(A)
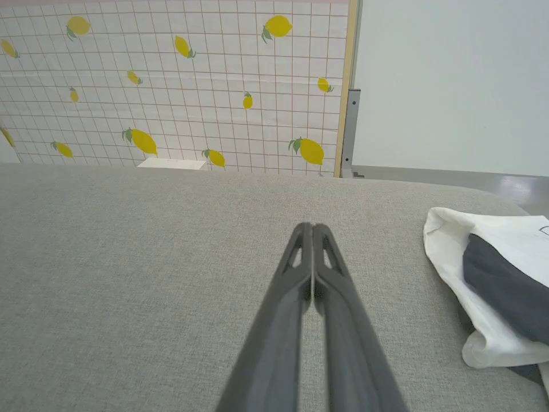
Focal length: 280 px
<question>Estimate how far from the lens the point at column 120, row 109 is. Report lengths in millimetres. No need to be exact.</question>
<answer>Depth: 987 mm.</answer>
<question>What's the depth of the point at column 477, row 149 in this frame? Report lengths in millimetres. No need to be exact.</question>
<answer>About 987 mm.</answer>
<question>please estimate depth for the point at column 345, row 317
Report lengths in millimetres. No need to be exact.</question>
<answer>67 mm.</answer>
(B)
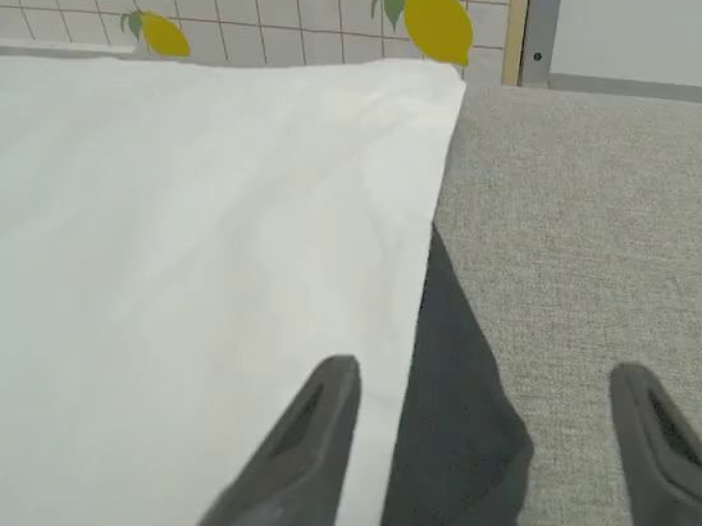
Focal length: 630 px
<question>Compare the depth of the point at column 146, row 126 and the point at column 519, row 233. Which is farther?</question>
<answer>I'd go with the point at column 146, row 126.</answer>
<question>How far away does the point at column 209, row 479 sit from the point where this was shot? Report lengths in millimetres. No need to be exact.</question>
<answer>It's 132 mm away.</answer>
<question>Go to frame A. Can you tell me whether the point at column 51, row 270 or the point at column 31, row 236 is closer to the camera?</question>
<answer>It looks like the point at column 51, row 270 is nearer.</answer>
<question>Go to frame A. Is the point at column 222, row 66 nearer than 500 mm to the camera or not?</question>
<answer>no</answer>
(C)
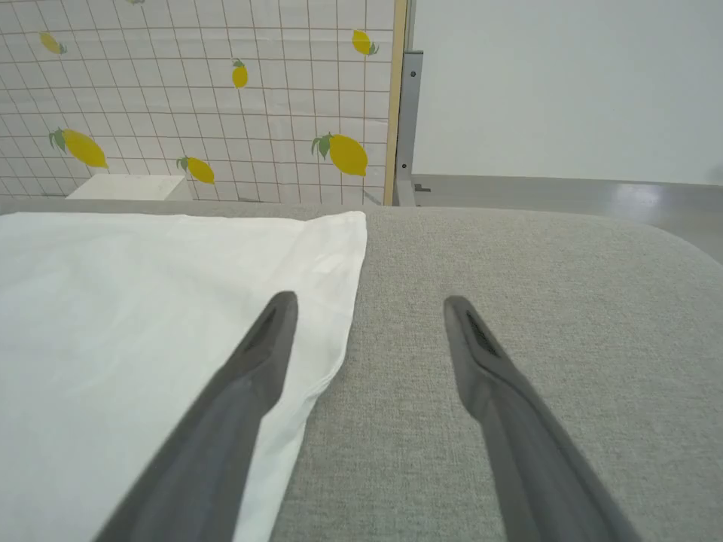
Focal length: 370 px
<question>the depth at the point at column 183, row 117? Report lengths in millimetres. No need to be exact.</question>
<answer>It's 759 mm away.</answer>
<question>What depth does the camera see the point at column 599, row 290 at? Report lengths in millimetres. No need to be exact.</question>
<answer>Its depth is about 254 mm.</answer>
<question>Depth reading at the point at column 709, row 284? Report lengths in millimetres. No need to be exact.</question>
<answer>275 mm from the camera.</answer>
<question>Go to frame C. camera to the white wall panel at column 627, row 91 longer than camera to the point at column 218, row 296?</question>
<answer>yes</answer>
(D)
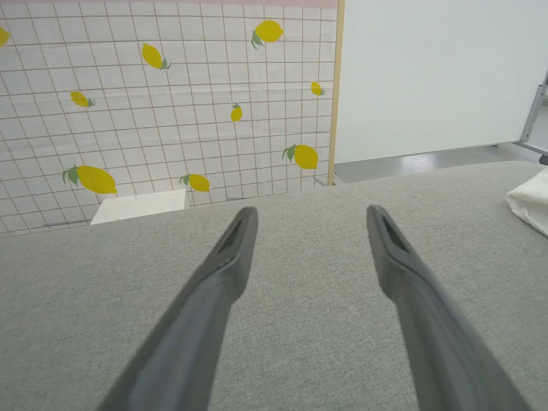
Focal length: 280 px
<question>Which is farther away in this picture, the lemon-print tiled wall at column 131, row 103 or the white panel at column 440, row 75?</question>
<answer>The white panel is the farther one.</answer>
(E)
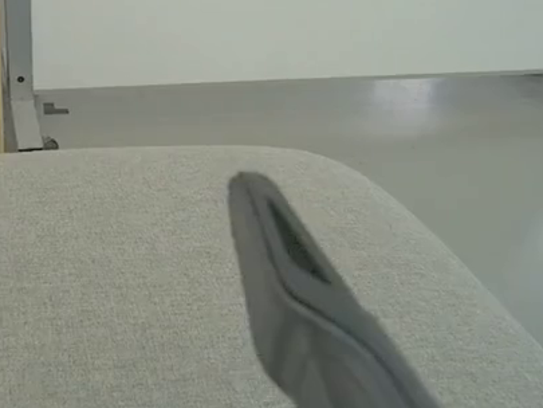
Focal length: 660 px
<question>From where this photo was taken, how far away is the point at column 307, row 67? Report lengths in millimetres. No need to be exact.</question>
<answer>The camera is 1236 mm from the point at column 307, row 67.</answer>
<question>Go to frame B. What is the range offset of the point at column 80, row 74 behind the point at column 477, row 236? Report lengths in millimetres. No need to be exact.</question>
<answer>Close to 89 mm.</answer>
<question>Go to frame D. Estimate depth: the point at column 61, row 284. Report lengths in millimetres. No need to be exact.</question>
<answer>Maybe 267 mm.</answer>
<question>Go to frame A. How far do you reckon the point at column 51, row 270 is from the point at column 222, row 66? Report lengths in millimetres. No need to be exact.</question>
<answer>Roughly 735 mm.</answer>
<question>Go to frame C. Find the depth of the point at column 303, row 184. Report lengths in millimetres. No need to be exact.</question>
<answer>Approximately 848 mm.</answer>
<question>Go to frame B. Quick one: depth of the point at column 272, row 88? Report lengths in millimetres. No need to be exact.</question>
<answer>The depth is 257 mm.</answer>
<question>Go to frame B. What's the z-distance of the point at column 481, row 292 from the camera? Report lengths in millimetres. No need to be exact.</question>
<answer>Maybe 175 mm.</answer>
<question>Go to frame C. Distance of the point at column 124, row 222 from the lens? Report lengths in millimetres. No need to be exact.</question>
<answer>About 293 mm from the camera.</answer>
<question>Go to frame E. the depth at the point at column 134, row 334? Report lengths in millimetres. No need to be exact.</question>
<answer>Somewhere near 316 mm.</answer>
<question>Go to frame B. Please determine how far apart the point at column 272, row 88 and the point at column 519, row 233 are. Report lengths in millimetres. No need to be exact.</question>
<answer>Roughly 117 mm.</answer>
